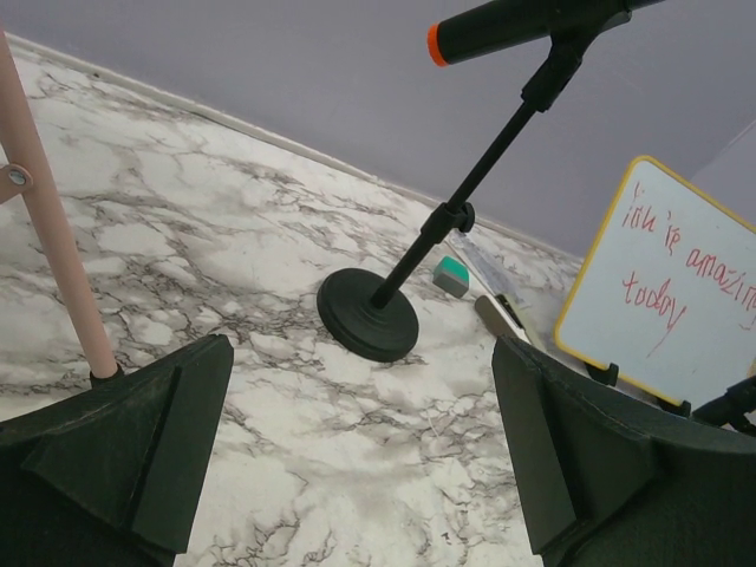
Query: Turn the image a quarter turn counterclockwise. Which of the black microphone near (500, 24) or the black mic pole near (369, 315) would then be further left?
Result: the black microphone
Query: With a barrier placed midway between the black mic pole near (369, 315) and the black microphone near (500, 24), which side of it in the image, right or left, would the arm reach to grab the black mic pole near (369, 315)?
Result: left
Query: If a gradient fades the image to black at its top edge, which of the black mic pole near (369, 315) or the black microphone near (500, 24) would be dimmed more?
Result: the black microphone
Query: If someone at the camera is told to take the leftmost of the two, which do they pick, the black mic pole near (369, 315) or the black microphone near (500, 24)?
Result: the black mic pole
